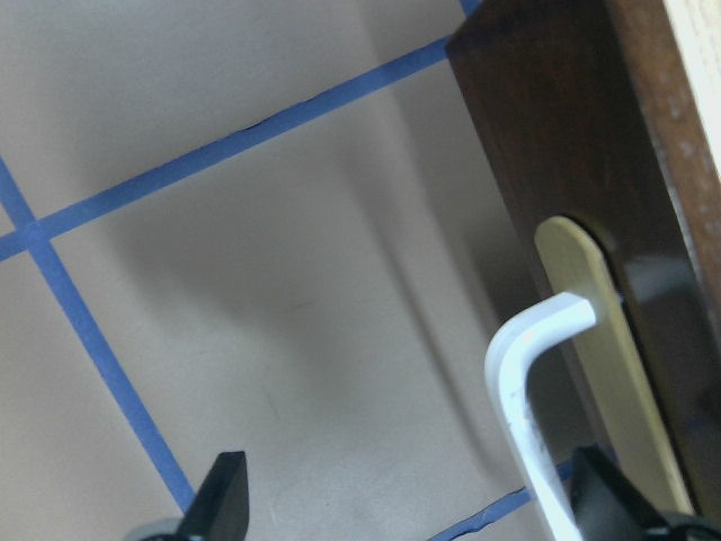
**Question:** Report the point-to-point distance between the point at (676,183) and the point at (608,282). Report lengths in centimeters.
**Answer:** ~4.9 cm

**Question:** Which is at less depth: the point at (515,89) or the point at (561,44)?
**Answer:** the point at (561,44)

**Question:** I'd like the distance from the camera to the point at (151,342). Report lengths in centimeters.
**Answer:** ~25.5 cm

